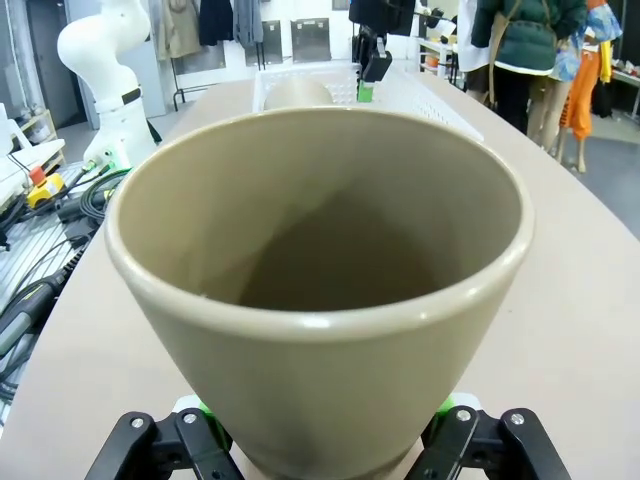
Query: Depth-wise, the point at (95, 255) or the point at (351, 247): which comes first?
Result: point at (351, 247)
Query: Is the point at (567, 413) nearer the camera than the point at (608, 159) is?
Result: Yes
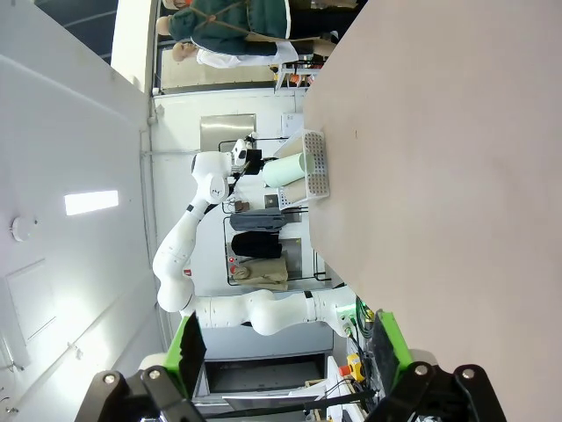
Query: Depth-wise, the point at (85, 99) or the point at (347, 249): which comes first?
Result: point at (347, 249)
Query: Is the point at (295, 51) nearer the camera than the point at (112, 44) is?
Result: Yes
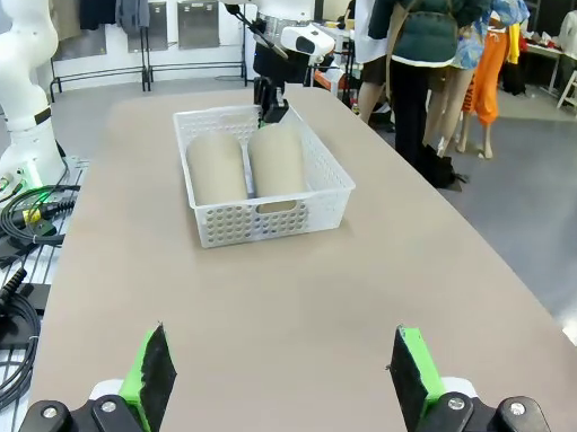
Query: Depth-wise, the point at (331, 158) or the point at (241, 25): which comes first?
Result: point at (331, 158)
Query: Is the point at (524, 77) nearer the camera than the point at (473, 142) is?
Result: No
